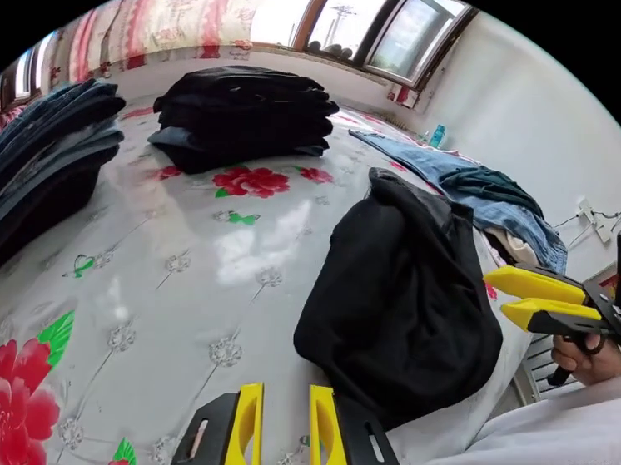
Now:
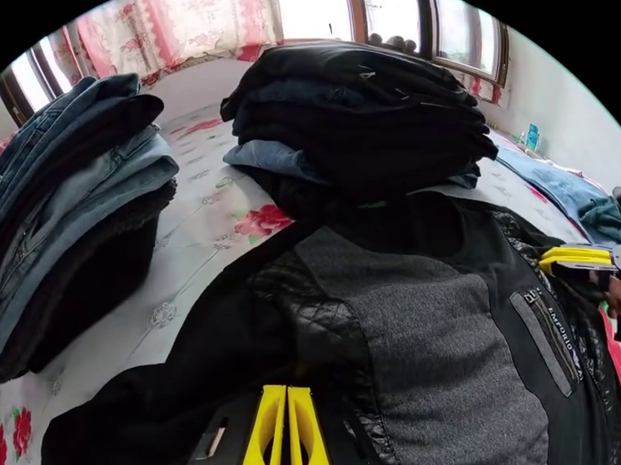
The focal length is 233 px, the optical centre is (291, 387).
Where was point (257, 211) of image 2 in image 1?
[162, 168]
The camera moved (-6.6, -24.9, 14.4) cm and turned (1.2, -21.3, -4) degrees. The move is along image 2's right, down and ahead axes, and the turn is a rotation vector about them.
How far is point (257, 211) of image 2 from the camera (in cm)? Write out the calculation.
In image 1: (162, 168)
Lens distortion: too large to triangulate
Depth ≈ 28.7 cm
